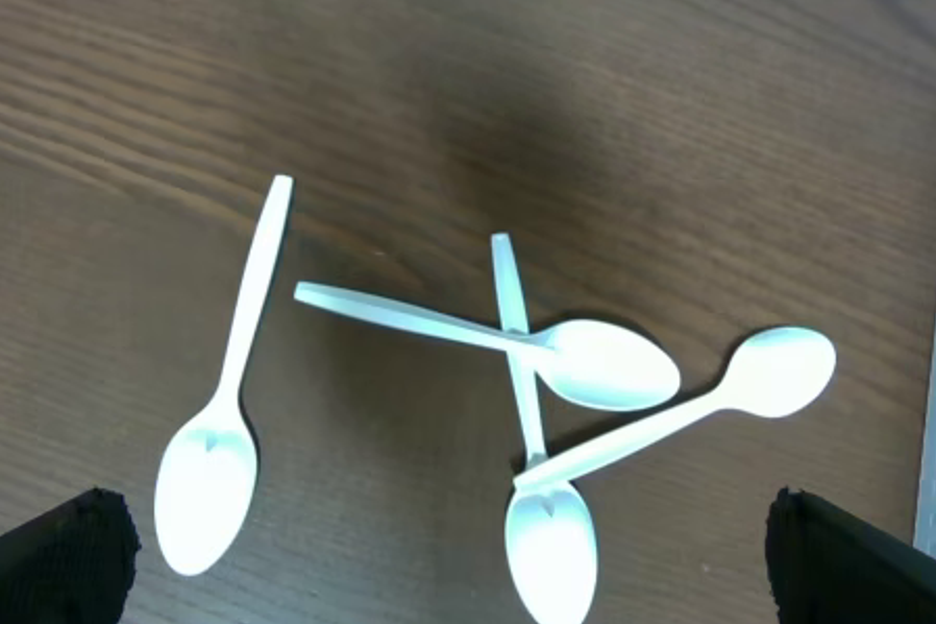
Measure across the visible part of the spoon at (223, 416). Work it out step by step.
Physical span ≈ 16.9 cm
Edge pixels: (179, 573), (291, 182)
Apparent span = √((291 − 179)² + (573 − 182)²) = 407 px
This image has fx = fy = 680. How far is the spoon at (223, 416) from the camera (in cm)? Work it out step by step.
Distance = focal length × physical span ÷ apparent span = 680 × 16.9 ÷ 407 = 28.2 cm
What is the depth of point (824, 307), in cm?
32.4
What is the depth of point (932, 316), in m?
0.329
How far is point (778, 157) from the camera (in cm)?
34.5
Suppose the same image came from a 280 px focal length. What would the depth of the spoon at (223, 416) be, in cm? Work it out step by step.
Distance = focal length × physical span ÷ apparent span = 280 × 16.9 ÷ 407 = 11.6 cm
